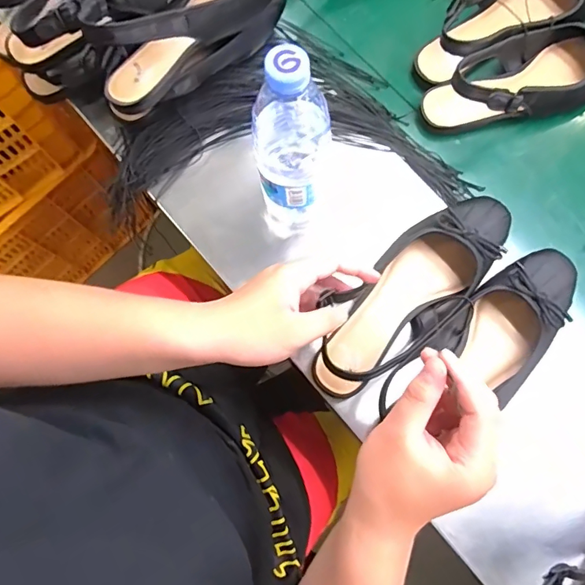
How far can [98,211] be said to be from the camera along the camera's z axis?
1145mm

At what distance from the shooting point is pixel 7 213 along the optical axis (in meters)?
0.95

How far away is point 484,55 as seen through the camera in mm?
509

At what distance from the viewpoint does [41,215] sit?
1.01 m

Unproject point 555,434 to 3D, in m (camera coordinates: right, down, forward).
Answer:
(0.302, 0.163, 0.495)

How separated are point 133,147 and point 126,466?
1.124 feet

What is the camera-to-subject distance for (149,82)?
48.0cm

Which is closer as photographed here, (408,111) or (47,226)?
(408,111)

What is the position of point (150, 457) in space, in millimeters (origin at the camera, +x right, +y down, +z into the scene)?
(-118, 138, 379)

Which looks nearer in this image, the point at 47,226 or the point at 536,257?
the point at 536,257

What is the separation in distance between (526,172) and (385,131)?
0.587 feet

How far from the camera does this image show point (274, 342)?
0.37 m

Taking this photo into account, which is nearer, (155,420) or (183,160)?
(155,420)

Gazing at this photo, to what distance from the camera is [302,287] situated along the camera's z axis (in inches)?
14.90

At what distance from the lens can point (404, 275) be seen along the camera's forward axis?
47.2cm

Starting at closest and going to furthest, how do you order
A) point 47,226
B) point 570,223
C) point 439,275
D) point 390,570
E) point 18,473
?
point 18,473 < point 390,570 < point 439,275 < point 570,223 < point 47,226

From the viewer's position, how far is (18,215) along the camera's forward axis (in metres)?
0.97

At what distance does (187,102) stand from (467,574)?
1.23m

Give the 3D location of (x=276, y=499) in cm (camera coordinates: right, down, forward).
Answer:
(-1.8, 23.3, 50.1)

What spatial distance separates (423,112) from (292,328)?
0.35 m

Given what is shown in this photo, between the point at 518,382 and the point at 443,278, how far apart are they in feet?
0.42

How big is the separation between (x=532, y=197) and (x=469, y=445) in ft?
1.25

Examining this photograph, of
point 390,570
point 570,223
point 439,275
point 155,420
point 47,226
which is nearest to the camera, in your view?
point 390,570
